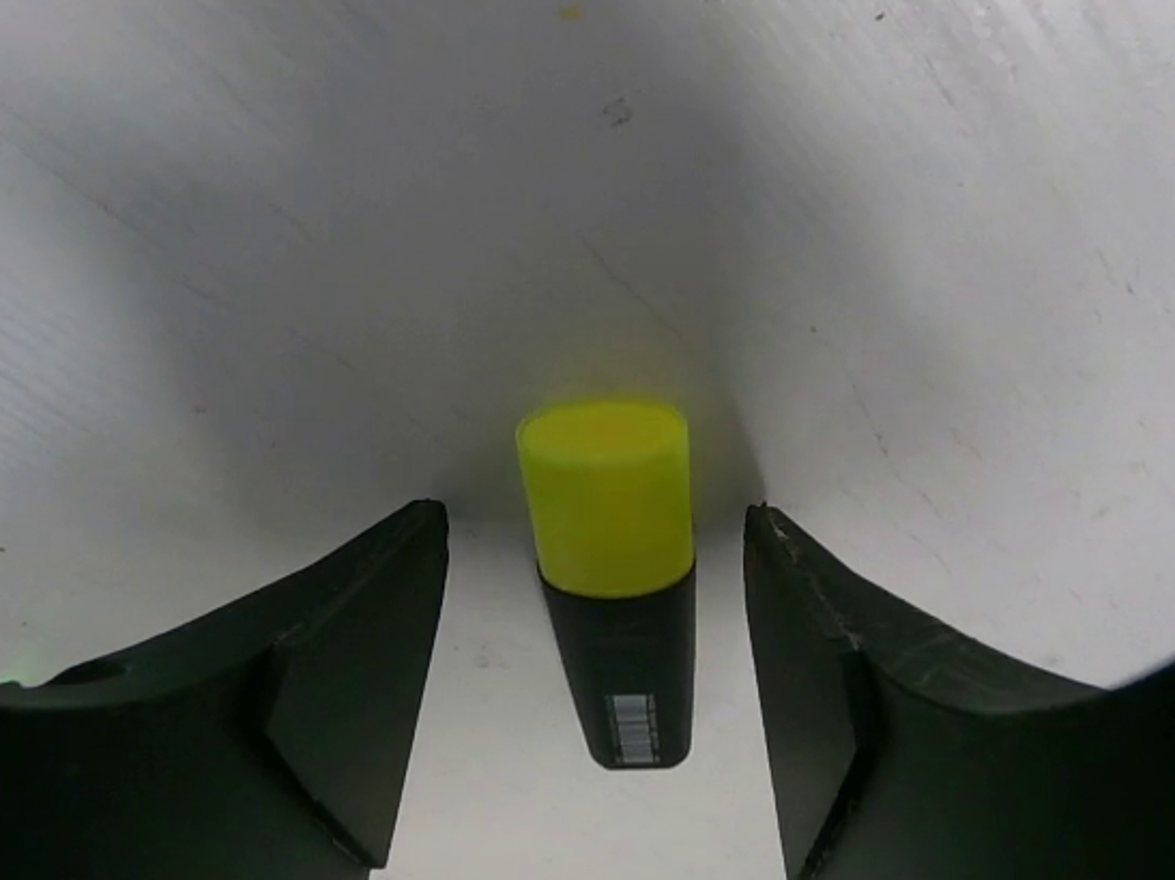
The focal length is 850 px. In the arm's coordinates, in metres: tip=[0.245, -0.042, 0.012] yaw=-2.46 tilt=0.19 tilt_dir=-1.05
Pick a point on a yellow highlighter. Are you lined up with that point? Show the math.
Yellow highlighter: pixel (606, 462)
Where the gripper would land: (591, 521)
Gap right in the picture ~ 0.003 m
Gap up in the picture ~ 0.022 m
Picture right, in the arm's axes = (cos(yaw), sin(yaw)) = (cos(-2.46), sin(-2.46)) = (-0.777, -0.630)
Picture up, in the arm's axes = (-sin(yaw), cos(yaw)) = (0.630, -0.777)
Move = gap right * picture right + gap up * picture up = 0.003 * (-0.777, -0.630) + 0.022 * (0.630, -0.777) = (0.012, -0.019) m
Goal = tip + move = (0.245, -0.042) + (0.012, -0.019) = (0.257, -0.061) m
Distance to move = sqrt(0.012**2 + (-0.019)**2) = 0.022 m
Lined up (within 0.02 m)? 0.022 >= 0.02, so no
